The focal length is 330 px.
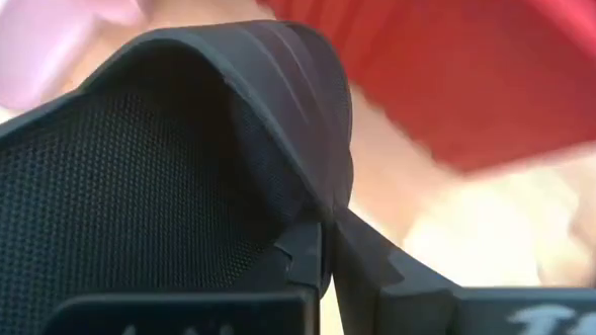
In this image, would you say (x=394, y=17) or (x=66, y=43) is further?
(x=66, y=43)

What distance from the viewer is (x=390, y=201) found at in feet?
1.090

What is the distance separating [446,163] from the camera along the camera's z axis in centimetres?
33.7

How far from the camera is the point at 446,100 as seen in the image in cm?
26.3

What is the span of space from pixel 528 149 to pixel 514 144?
0.010 m

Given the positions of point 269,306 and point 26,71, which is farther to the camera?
point 26,71

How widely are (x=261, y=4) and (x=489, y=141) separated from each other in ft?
0.865

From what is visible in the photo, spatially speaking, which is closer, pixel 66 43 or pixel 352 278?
pixel 352 278

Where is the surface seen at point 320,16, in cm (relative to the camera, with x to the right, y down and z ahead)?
(2.0, -13.8, 29.8)

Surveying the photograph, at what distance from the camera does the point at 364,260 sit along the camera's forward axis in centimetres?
7.0

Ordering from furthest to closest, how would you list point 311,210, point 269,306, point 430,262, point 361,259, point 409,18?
point 430,262, point 409,18, point 311,210, point 361,259, point 269,306

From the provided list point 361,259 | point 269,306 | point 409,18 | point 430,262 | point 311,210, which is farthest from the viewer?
point 430,262

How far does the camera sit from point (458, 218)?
34.0 cm

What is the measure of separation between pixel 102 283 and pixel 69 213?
0.083 feet

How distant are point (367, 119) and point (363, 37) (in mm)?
95

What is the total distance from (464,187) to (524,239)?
0.273 feet

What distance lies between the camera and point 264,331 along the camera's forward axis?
0.036 meters

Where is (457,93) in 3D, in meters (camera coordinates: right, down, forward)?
(0.122, -0.056, 0.248)

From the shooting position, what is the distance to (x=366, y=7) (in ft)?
0.812

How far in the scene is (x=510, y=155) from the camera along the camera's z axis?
0.263 meters

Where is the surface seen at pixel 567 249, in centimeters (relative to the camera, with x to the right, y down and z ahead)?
(29.1, 8.9, 35.2)

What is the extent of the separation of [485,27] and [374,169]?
6.91 inches

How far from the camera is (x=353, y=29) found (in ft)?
0.912
